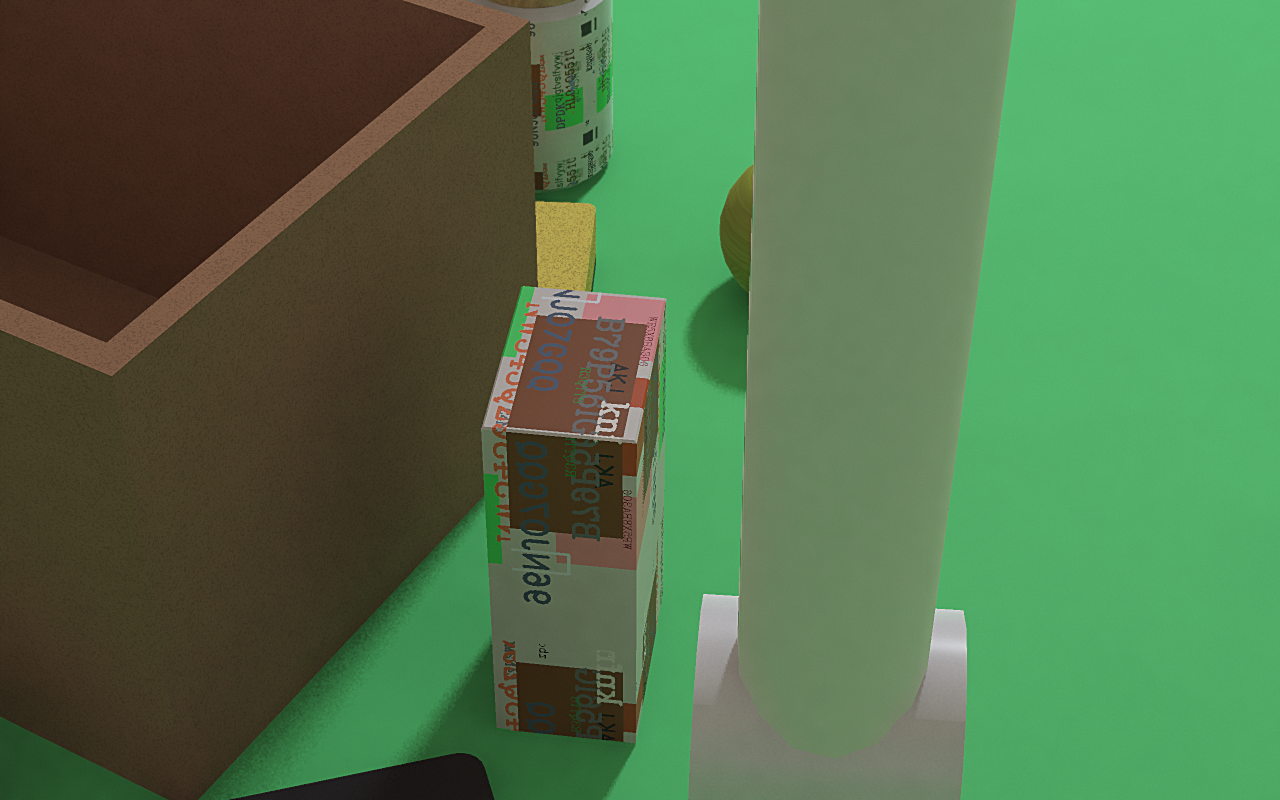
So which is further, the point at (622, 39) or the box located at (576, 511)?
The point at (622, 39), by depth.

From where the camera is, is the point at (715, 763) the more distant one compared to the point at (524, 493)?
no

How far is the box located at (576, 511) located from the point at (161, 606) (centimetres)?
It comes to 15.5 centimeters.

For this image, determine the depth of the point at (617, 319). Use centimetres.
93.2 centimeters or so.

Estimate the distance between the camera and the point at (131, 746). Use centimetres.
The point at (131, 746) sits about 95.0 centimeters away.

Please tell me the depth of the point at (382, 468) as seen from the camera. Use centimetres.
100.2 centimeters.

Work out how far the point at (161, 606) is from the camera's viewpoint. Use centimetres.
I'd estimate 88.8 centimeters.

